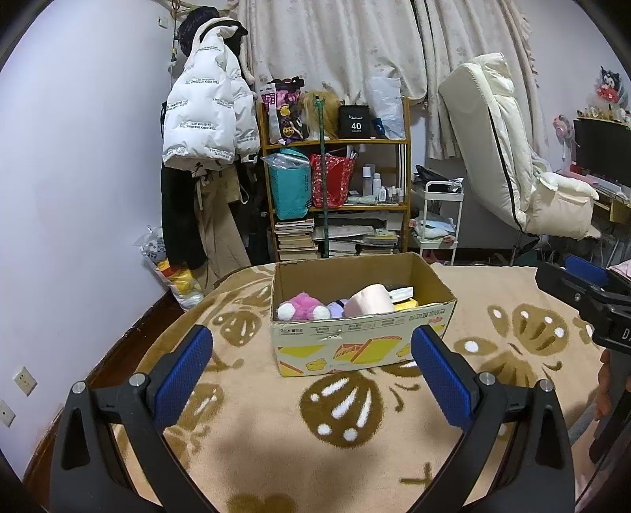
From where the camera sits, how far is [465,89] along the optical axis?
2.208 feet

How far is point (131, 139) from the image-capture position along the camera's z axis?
32.82 inches

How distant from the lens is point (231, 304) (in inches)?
20.26

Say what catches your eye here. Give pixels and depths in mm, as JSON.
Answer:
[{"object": "box", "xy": [355, 339], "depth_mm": 286}, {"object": "pink plush", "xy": [302, 307], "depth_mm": 286}, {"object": "blanket", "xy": [394, 454], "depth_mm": 200}]

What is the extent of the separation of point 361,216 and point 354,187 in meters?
0.187

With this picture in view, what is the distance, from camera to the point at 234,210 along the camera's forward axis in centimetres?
119.7

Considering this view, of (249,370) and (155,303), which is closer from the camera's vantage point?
(249,370)

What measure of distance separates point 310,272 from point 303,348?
144mm

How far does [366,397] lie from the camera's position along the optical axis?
0.281m

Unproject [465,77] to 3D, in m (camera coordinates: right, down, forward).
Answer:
(0.608, -0.712, 0.611)

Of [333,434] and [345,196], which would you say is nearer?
[333,434]

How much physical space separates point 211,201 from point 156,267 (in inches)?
16.15

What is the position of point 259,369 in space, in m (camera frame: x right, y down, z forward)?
(-0.079, 0.168, 0.334)

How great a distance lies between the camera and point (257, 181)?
4.129 feet

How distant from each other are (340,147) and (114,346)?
1.416 meters

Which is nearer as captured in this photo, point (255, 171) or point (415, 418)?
point (415, 418)

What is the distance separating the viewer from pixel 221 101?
0.731 m

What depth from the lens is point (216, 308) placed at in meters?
0.508
